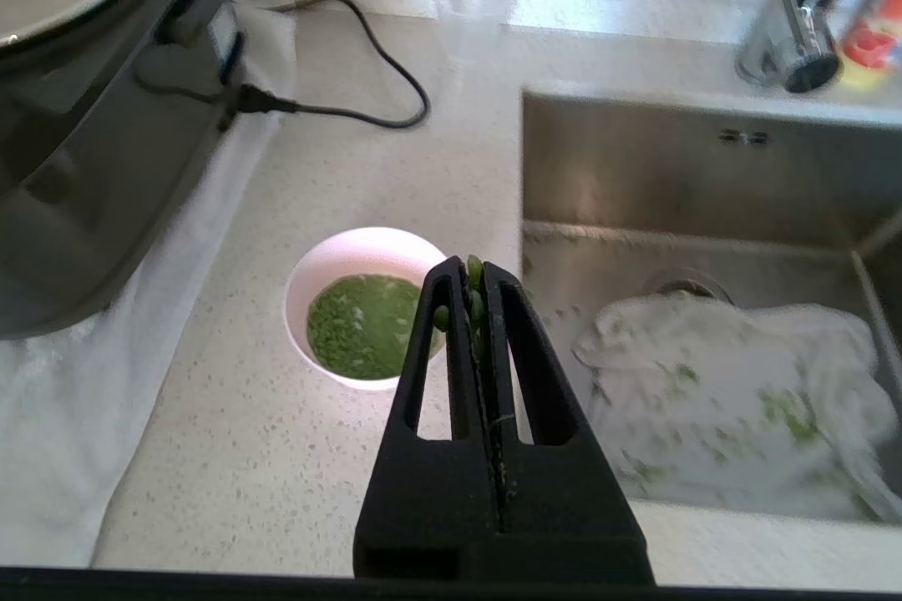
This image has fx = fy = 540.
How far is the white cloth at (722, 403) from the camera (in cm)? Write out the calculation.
Physical span ≈ 31.3 cm
Opposite edges: (592, 393), (896, 418)
Span in the image = √((896 − 592)² + (418 − 393)²) = 305 px
Depth = focal length × physical span ÷ span in the image = 540 × 31.3 ÷ 305 = 55.4 cm
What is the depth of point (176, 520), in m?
0.33
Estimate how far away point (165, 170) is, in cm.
35.9
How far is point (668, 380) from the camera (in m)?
0.58
